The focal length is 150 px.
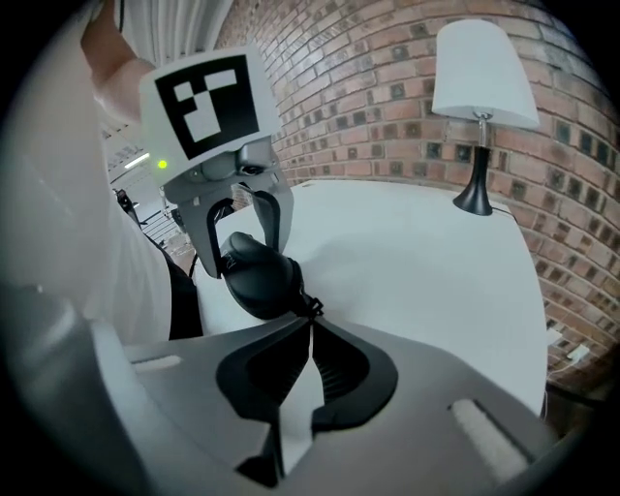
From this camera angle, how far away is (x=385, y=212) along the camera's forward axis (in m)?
0.288

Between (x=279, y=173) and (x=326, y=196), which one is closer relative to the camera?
(x=279, y=173)

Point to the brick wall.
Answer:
(387, 87)

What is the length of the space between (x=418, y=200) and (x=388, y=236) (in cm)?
18.9

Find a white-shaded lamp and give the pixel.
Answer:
[482, 98]

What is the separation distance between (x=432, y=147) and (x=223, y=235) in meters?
0.641

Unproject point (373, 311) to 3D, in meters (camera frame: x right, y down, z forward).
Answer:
(0.060, 0.063, 0.132)

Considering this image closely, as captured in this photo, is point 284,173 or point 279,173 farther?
point 284,173

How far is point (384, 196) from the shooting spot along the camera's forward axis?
14.25 inches

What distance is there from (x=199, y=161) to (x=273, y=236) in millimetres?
126

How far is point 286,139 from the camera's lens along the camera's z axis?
711 mm

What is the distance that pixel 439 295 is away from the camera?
12.2cm

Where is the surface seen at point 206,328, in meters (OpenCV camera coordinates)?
(-0.134, 0.104, 0.150)

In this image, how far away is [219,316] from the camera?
0.536 ft

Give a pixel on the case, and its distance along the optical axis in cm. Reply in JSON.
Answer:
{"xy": [259, 275], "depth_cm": 13.6}

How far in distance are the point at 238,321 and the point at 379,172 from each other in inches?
22.49

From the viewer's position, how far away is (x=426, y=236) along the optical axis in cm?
19.8

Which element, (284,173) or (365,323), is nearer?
(365,323)

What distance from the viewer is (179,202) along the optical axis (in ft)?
0.330

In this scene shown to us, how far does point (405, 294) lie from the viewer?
0.136 metres
